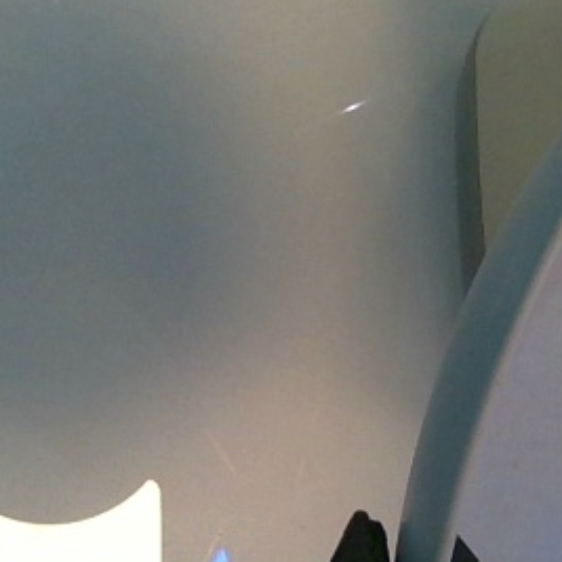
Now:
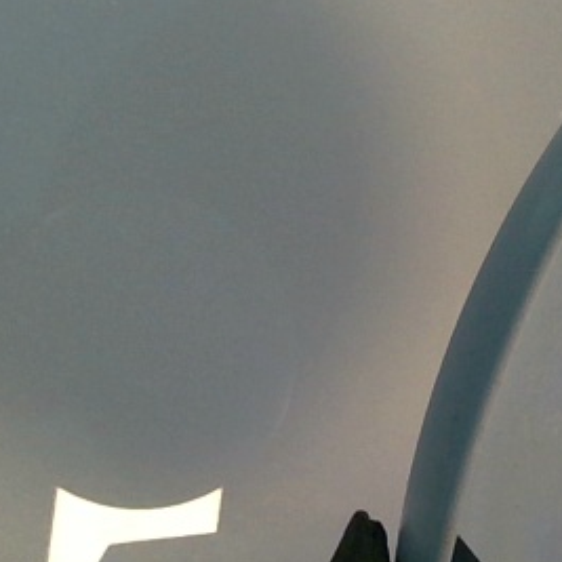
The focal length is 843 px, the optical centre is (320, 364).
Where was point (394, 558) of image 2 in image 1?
on the gripper
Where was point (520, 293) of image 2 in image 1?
moved
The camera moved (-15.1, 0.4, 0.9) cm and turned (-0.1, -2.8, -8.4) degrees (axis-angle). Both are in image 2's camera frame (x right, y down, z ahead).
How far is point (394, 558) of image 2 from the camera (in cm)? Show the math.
Match in image 1: it moves with the camera, so can't triangulate
Estimated depth ≈ 9.1 cm
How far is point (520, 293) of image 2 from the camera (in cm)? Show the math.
Match in image 1: it moved, so can't triangulate
Estimated depth ≈ 8.4 cm
